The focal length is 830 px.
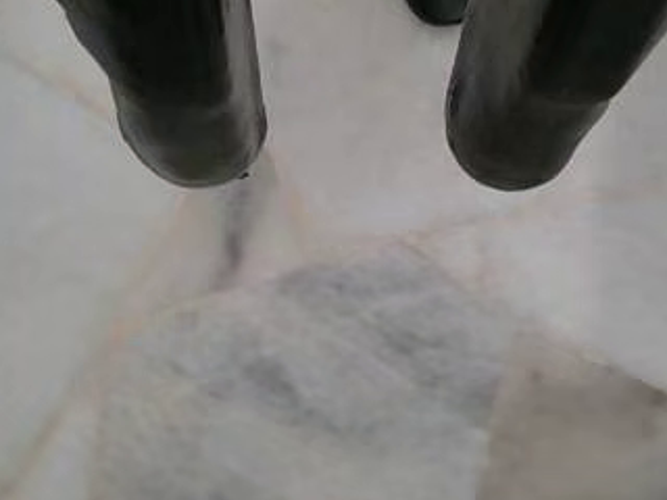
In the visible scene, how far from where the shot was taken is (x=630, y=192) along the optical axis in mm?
637

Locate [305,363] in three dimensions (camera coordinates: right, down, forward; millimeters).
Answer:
(-22, 90, 658)

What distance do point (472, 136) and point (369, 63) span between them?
0.527m

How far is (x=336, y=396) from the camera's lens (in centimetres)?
66.5

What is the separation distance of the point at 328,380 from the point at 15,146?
299mm

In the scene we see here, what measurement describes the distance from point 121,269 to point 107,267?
0.44 inches

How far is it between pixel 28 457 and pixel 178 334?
16.0 cm

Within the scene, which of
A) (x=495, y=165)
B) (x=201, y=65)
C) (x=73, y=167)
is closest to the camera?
(x=201, y=65)

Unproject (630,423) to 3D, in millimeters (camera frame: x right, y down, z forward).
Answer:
(244, 143, 678)

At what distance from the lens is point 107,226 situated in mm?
626

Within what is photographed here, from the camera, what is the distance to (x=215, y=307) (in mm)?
644

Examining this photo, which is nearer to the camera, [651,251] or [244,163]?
[244,163]

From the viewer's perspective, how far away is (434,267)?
64.5 cm

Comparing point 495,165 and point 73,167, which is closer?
point 495,165

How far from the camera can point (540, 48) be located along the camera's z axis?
72 millimetres

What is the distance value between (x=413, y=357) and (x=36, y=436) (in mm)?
307

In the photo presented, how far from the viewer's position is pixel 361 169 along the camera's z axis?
62.7cm

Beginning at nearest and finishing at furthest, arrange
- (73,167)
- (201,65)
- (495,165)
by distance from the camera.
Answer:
(201,65) < (495,165) < (73,167)

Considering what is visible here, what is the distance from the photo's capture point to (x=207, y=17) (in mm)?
68

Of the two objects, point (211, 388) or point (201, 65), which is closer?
point (201, 65)

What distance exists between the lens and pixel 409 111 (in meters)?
0.618

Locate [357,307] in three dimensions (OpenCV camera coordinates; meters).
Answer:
(0.019, 0.045, 0.650)

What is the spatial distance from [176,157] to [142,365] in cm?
58.5
